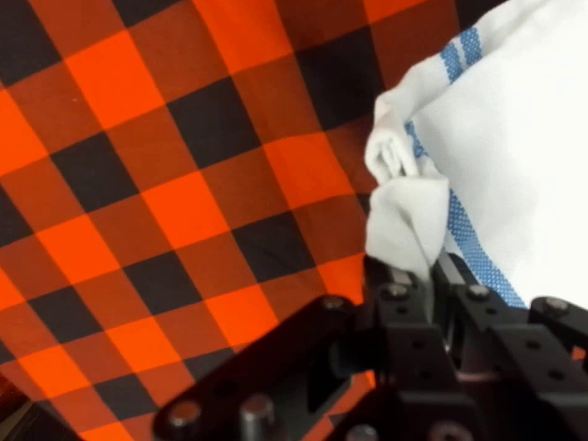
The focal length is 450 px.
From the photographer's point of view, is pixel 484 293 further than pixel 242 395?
Yes

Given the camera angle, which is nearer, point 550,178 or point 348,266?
point 550,178

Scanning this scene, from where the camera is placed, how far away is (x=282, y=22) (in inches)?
8.69

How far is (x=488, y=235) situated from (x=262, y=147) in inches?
5.26

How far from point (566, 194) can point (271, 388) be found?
0.133 metres

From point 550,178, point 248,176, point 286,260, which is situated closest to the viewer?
point 550,178

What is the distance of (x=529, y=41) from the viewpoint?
0.142 meters

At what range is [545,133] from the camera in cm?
15.3

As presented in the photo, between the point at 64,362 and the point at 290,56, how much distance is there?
11.11 inches

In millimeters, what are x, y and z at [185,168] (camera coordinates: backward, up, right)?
(-264, 30, -62)

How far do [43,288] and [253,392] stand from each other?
0.930ft

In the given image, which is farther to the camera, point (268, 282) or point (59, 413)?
point (59, 413)

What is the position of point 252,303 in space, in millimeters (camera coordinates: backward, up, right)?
(-300, -55, -27)

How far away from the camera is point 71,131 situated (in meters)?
0.265

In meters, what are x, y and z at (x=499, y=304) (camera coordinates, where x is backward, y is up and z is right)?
(-0.120, -0.023, 0.057)

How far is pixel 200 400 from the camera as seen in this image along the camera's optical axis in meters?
0.087

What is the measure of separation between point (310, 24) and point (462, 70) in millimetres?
94

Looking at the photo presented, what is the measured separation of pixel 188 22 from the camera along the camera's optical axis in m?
0.228

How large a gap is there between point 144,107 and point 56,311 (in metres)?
0.170

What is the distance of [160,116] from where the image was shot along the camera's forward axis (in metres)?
0.252

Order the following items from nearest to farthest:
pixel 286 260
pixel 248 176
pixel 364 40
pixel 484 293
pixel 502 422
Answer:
pixel 502 422 → pixel 484 293 → pixel 364 40 → pixel 248 176 → pixel 286 260

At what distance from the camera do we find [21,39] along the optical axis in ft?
0.806

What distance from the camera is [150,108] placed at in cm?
25.1
